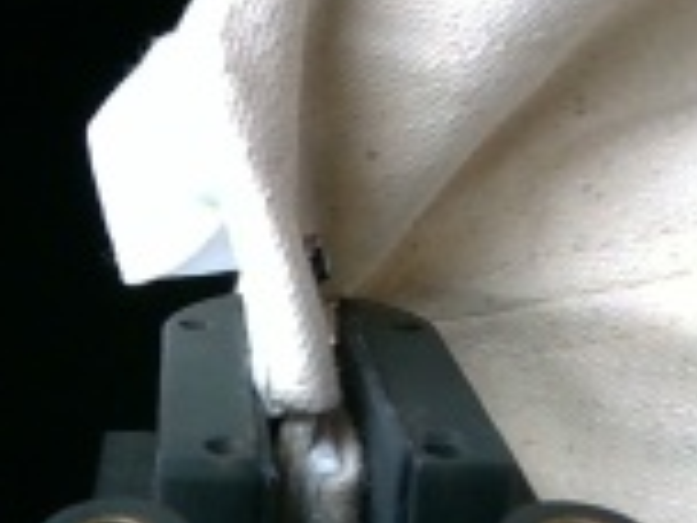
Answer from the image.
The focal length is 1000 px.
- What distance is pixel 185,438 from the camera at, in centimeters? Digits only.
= 8.4
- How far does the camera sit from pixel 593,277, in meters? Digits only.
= 0.195
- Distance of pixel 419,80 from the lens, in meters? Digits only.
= 0.135
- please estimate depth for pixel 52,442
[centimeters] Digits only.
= 123.5
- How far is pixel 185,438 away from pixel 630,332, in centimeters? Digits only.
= 13.0
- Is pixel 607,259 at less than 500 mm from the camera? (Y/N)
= Y
